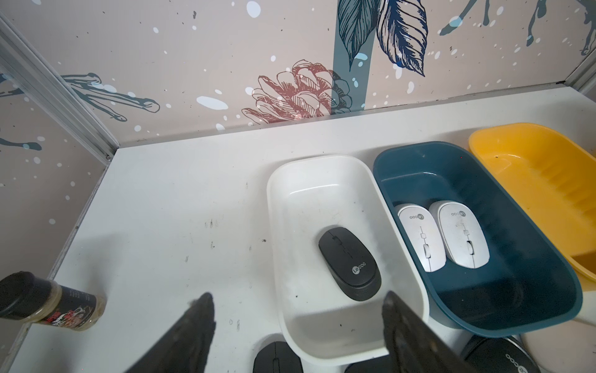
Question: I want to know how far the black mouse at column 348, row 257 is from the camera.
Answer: Looking through the camera, the black mouse at column 348, row 257 is about 28.5 centimetres away.

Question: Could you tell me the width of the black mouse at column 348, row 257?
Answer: The span of the black mouse at column 348, row 257 from edge to edge is 5.9 centimetres.

